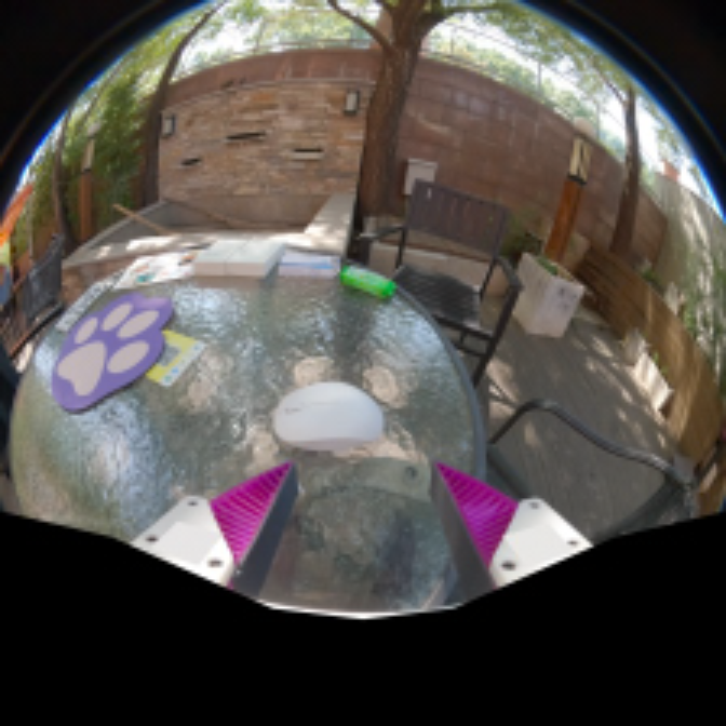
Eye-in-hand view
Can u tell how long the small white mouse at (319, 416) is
I'd put the small white mouse at (319, 416) at 95 mm.
